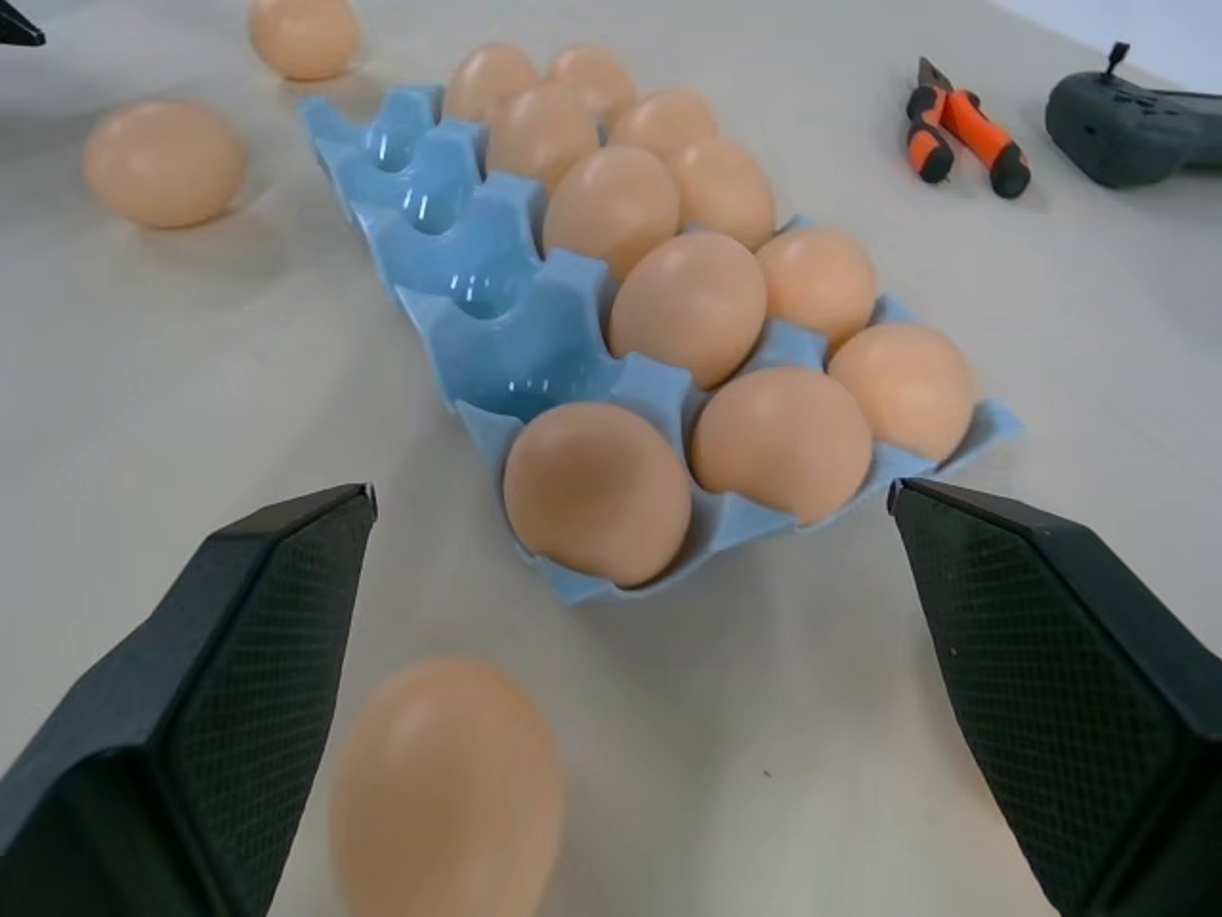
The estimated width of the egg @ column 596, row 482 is 4.4 centimetres.
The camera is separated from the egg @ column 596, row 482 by 16.5 centimetres.
